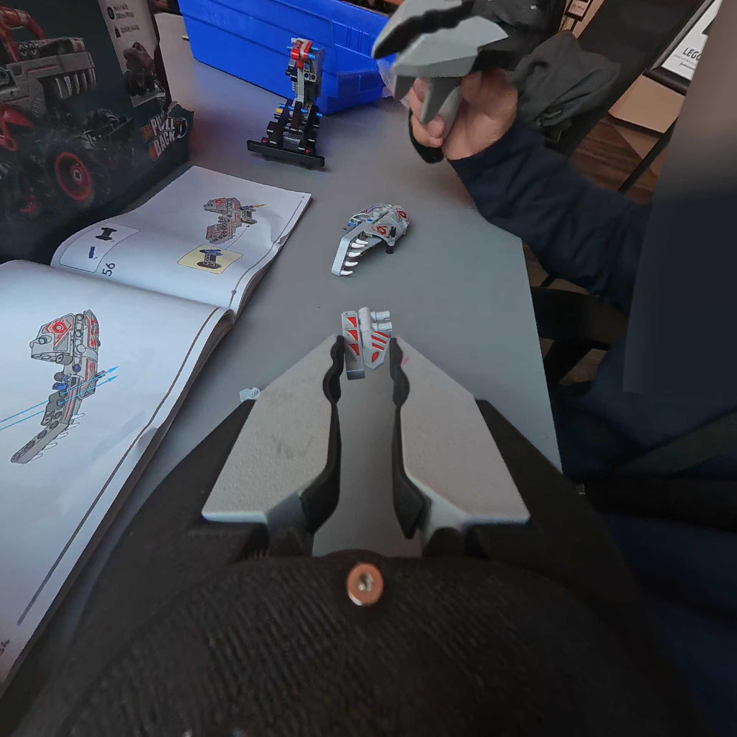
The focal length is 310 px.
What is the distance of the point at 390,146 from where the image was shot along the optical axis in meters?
0.460

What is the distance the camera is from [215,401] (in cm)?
18.2

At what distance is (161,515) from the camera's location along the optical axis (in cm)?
6.3

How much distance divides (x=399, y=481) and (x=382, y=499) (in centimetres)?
10.4

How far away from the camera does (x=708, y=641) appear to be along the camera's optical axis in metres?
0.142

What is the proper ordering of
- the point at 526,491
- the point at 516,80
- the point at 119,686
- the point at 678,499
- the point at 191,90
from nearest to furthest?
the point at 119,686 < the point at 526,491 < the point at 678,499 < the point at 191,90 < the point at 516,80

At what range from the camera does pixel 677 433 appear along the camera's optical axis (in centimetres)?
18.4

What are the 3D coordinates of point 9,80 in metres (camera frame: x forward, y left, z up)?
(0.168, 0.195, 0.156)

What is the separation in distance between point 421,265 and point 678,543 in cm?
26.2

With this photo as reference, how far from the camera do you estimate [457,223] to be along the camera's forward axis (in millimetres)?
360

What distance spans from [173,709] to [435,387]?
0.085 m

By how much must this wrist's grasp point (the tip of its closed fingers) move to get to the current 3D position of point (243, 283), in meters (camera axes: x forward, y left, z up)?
(0.068, 0.088, 0.045)

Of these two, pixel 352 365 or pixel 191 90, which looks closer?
pixel 352 365

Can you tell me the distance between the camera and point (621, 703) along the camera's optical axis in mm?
39

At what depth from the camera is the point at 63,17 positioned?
186 mm

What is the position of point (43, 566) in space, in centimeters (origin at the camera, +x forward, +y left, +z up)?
(11.9, 12.5, -7.6)

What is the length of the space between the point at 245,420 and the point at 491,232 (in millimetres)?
376

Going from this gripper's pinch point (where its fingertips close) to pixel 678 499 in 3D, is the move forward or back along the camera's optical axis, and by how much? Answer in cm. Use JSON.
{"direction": "forward", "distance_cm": 2.3}

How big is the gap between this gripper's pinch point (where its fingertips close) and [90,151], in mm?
253

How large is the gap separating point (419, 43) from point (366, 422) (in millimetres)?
246

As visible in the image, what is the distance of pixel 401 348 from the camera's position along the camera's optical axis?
12.0 cm

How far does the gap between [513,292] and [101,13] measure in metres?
0.372

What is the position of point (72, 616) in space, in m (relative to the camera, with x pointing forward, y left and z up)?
(0.120, 0.115, -0.096)

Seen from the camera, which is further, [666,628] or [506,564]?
[666,628]

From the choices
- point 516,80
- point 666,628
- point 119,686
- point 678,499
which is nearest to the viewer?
point 119,686

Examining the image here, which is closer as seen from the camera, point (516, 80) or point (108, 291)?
point (108, 291)

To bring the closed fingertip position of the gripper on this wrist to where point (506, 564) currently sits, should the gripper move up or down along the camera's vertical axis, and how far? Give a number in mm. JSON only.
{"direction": "down", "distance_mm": 50}
